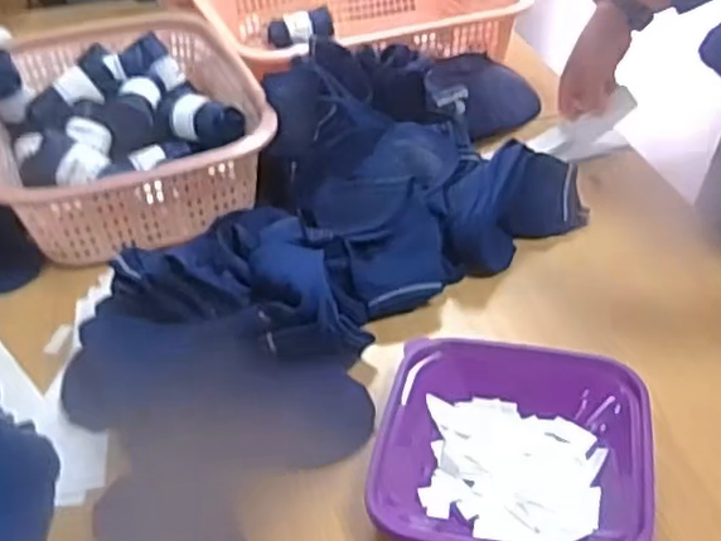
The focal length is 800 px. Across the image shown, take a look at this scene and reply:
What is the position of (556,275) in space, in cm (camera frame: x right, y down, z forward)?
(19.2, 0.5, 77.2)

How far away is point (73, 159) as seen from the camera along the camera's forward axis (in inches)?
32.50

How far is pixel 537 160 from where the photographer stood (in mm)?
817

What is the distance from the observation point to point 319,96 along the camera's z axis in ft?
2.819

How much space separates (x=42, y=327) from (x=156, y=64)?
1.355ft

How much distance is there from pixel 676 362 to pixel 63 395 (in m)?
0.523

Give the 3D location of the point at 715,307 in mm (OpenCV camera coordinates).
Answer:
(326, 33, 716)

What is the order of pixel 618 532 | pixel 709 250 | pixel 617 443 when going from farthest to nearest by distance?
pixel 709 250 > pixel 617 443 > pixel 618 532

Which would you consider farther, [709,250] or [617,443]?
[709,250]

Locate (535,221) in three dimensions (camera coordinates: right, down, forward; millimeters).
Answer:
(176, -50, 800)

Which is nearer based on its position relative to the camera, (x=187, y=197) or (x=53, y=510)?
(x=53, y=510)

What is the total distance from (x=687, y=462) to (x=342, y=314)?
0.982ft

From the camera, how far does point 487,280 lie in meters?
0.764

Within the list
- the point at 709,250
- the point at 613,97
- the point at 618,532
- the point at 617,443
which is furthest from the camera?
the point at 613,97

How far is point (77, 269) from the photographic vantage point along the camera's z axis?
0.821 meters

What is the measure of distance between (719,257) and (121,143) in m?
0.658

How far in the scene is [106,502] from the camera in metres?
0.588

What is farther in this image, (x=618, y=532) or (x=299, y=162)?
(x=299, y=162)

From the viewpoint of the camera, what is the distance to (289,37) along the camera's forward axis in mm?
1230

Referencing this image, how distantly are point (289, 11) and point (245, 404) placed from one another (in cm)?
81.6

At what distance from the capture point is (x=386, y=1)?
4.305 feet

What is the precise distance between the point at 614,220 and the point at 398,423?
1.242ft

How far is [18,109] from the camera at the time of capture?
965mm
